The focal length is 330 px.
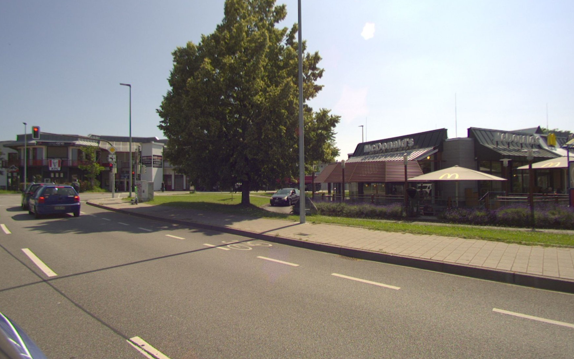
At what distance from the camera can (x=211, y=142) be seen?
52.2 feet

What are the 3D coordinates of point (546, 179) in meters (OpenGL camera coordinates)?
(20.31, 0.00, -26.29)

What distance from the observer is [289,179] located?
55.7 ft

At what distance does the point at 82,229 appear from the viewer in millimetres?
10039

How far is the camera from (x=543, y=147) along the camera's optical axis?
84.9 ft

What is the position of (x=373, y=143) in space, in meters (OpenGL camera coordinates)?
(7.88, 3.21, -29.93)

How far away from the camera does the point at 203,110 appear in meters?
14.4

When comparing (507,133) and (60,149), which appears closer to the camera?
(507,133)

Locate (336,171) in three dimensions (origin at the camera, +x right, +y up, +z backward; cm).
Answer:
(368, 54, -2432)

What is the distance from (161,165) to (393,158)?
41130 mm

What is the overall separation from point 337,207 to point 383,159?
8456 mm

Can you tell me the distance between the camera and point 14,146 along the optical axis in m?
47.0

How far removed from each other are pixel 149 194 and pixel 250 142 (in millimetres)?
10506

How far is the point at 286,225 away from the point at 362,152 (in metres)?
21.9

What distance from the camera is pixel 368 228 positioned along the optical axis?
9320 millimetres

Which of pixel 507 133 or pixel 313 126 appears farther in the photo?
pixel 507 133

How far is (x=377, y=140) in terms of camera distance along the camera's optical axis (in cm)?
2943

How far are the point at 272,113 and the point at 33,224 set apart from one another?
9.59 m

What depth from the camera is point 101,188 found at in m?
57.1

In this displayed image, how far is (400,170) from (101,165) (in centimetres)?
5383

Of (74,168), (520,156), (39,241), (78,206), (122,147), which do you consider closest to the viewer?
(39,241)

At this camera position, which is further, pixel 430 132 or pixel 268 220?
pixel 430 132

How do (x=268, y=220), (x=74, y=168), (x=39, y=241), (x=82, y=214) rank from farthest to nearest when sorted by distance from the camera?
1. (x=74, y=168)
2. (x=82, y=214)
3. (x=268, y=220)
4. (x=39, y=241)
